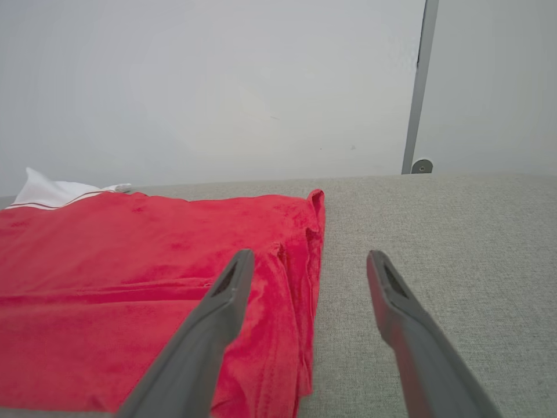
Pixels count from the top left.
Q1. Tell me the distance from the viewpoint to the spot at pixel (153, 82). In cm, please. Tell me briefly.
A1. Around 55.9 centimeters.

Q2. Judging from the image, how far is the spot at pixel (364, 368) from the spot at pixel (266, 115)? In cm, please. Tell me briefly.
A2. Approximately 48.9 centimeters.

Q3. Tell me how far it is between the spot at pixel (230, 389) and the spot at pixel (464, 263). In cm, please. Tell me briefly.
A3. About 19.8 centimeters.

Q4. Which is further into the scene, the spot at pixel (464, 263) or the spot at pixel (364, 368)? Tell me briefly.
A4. The spot at pixel (464, 263).

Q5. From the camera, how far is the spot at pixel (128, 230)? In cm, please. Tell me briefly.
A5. Looks like 30.8 centimeters.

